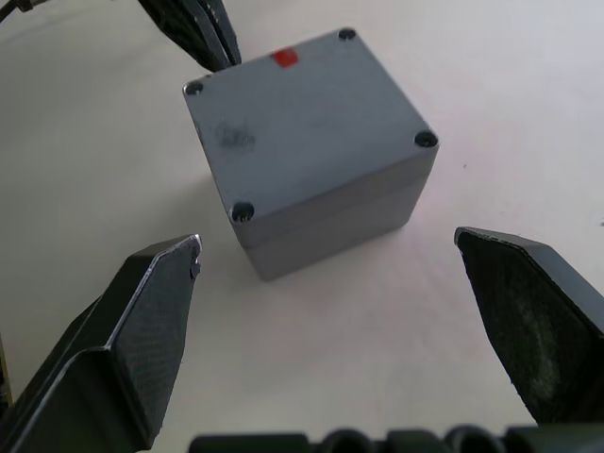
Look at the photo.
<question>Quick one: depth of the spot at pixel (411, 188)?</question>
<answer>Approximately 5.4 inches.</answer>
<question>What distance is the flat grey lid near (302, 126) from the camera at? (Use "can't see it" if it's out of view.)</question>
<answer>Approximately 5.0 inches.</answer>
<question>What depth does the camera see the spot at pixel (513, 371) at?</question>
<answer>Approximately 3.0 inches.</answer>
